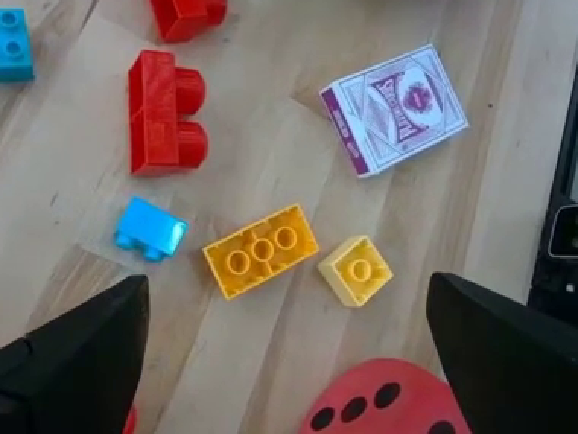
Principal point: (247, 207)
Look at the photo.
Tell me the coordinates of the pink-red die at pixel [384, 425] in the camera's frame of reference, where the axes are x right, y up, z forward, in cm. [6.7, -10.8, 24.2]
